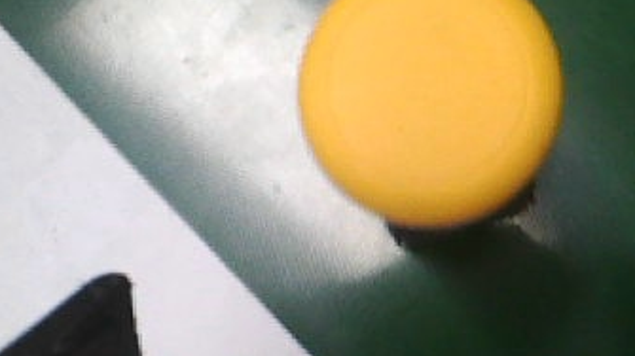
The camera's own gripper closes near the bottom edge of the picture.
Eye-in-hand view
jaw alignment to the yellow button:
0.003 m left, then 0.034 m up
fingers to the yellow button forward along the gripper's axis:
0.006 m
